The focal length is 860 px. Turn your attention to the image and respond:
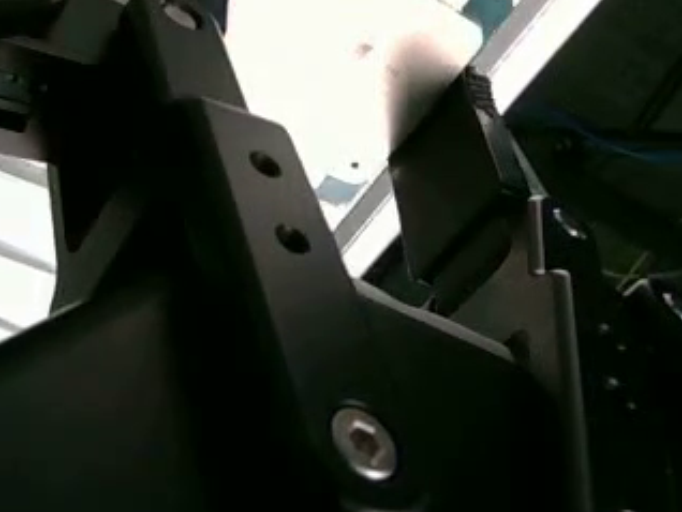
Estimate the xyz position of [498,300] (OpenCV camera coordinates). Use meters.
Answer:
(0.022, 0.006, 0.121)

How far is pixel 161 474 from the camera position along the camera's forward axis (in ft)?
0.218

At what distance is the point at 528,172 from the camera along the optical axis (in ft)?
0.477

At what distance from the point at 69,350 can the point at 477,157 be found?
8.9 centimetres

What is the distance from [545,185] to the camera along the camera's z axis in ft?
4.446

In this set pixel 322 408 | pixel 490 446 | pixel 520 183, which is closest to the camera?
pixel 322 408

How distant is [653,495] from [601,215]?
136.1 cm

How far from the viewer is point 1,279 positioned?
325 mm

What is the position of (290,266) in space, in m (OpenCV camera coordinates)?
(-0.005, 0.001, 0.080)

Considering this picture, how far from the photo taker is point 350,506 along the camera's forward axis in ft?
0.210

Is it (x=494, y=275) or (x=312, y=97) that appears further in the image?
(x=312, y=97)

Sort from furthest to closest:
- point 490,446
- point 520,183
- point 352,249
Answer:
point 352,249, point 520,183, point 490,446

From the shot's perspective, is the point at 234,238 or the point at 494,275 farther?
the point at 494,275

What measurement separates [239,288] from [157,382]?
0.011m

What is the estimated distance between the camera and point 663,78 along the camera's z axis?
1.242 m

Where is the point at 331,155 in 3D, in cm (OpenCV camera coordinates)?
(-0.2, -1.9, 16.0)

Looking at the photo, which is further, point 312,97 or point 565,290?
point 312,97

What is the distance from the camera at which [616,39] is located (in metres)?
1.199

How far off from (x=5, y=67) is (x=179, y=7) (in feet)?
0.083

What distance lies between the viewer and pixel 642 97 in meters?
1.263

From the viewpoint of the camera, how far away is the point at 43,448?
0.204 ft

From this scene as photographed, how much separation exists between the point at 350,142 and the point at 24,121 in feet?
0.227

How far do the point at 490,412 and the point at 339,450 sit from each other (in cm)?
3.1
